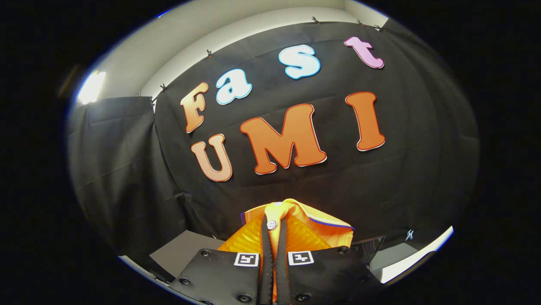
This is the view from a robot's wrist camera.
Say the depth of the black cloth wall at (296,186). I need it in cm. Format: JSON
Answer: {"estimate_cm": 71.7}
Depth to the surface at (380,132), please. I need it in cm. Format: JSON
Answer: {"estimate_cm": 53.6}
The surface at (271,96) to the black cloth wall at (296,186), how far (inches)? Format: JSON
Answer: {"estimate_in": 21.7}
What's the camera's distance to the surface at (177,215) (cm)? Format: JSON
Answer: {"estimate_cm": 86.2}
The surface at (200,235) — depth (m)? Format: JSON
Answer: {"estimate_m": 0.502}
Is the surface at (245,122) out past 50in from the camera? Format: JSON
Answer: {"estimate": false}
